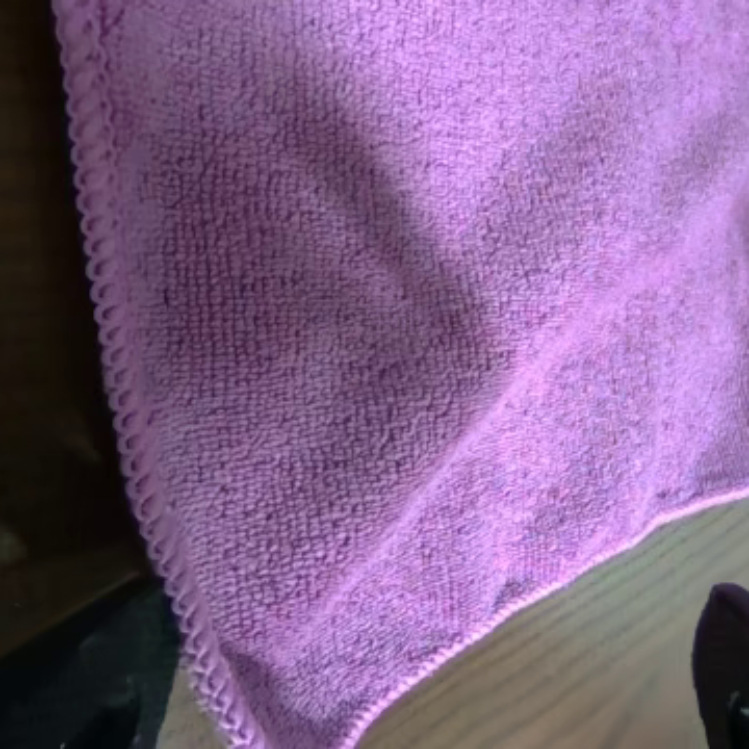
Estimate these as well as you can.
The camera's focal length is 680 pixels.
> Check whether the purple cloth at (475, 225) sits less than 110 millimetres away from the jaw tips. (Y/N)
Y
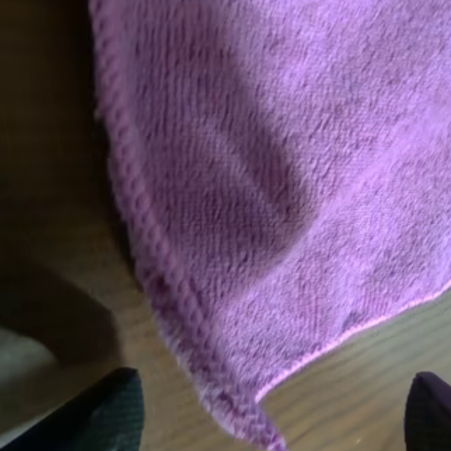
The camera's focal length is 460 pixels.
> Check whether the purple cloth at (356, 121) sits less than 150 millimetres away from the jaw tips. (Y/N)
Y
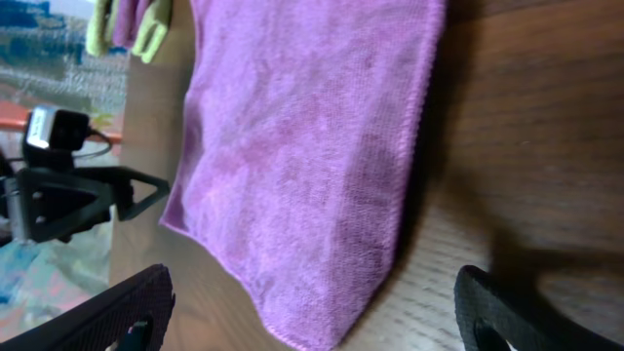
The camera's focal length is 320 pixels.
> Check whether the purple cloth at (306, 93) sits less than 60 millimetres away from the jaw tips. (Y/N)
N
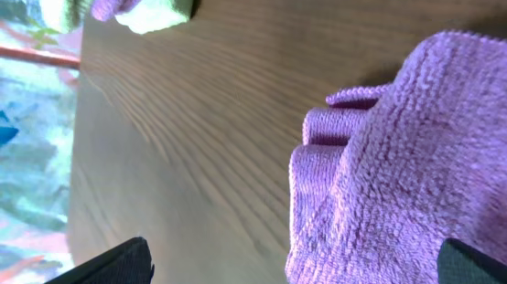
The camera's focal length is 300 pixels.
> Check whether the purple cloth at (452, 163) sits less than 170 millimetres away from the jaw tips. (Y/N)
Y
